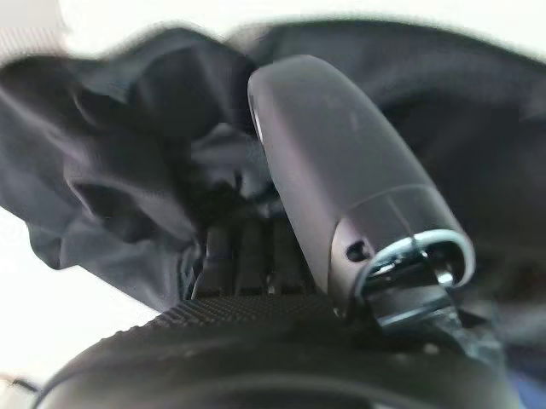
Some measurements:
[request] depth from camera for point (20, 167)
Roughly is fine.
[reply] Around 15 centimetres
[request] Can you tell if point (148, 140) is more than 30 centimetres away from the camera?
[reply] No
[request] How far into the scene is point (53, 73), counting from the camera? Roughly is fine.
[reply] Around 14 centimetres
